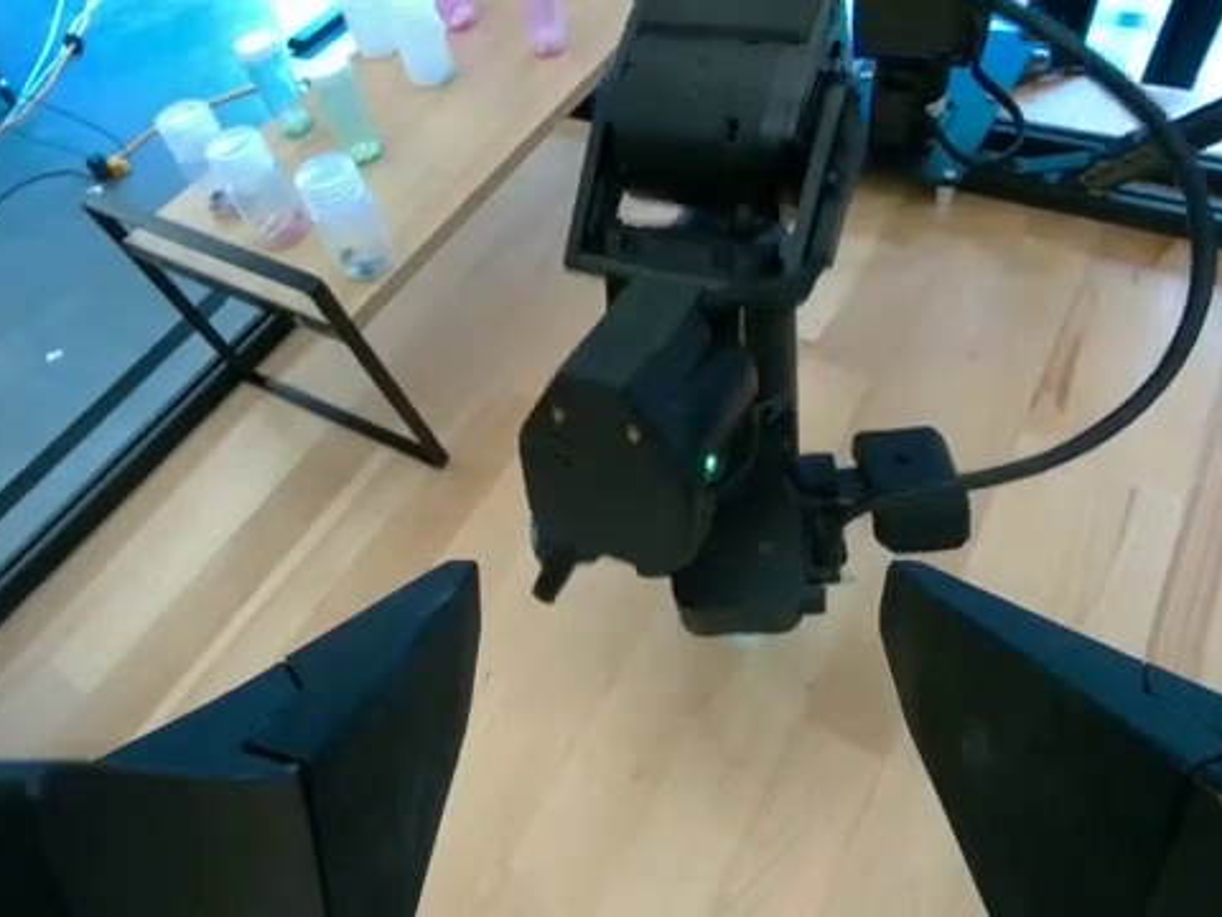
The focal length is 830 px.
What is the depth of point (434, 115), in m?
0.544
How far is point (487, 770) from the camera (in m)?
0.438
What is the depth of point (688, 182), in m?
0.253
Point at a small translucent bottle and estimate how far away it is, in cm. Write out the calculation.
Pixel: (337, 199)
Opposite edges: (317, 159), (378, 273)
Apparent size = sqrt((378 - 317)**2 + (273 - 159)**2) = 129 px
Real size ~ 6.6 cm
Distance = focal length * real size / apparent size = 830 * 6.6 / 129 = 42.5 cm
